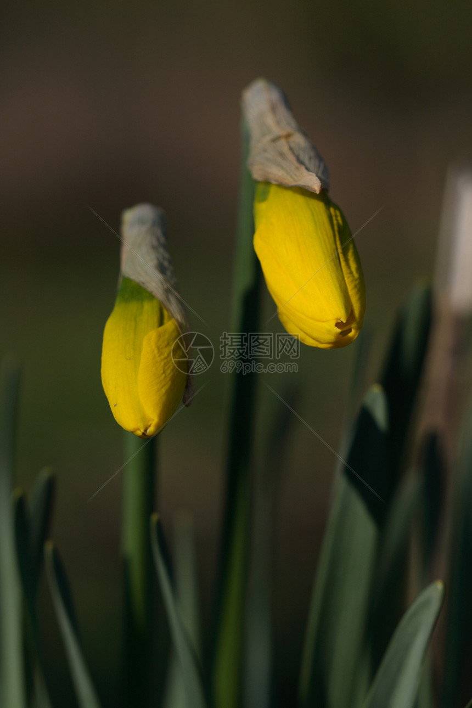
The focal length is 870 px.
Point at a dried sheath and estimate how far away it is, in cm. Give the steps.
Pixel: (153, 265)
Edge pixels: (134, 207), (190, 400)
Apparent span = sqrt((190 - 134)^2 + (400 - 207)^2) = 201 px
Actual span: about 4.5 cm
Distance = focal length * actual span / apparent span = 870 * 4.5 / 201 = 19.5 cm
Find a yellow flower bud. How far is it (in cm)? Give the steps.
Pixel: (146, 329)
Edge pixels: (144, 435), (146, 204)
Apparent span = sqrt((146 - 144)^2 + (435 - 204)^2) = 231 px
Actual span: about 4.7 cm
Distance = focal length * actual span / apparent span = 870 * 4.7 / 231 = 17.7 cm
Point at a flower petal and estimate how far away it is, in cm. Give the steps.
Pixel: (160, 376)
Edge pixels: (153, 434), (167, 322)
Apparent span = sqrt((167 - 153)^2 + (434 - 322)^2) = 113 px
Actual span: about 2.2 cm
Distance = focal length * actual span / apparent span = 870 * 2.2 / 113 = 16.9 cm
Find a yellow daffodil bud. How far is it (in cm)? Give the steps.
Pixel: (300, 228)
Edge pixels: (257, 79), (334, 347)
Apparent span = sqrt((334 - 257)^2 + (347 - 79)^2) = 279 px
Actual span: about 5.7 cm
Distance = focal length * actual span / apparent span = 870 * 5.7 / 279 = 17.8 cm
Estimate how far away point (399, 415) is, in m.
0.223
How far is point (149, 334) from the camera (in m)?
0.177
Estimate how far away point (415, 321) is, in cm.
21.8
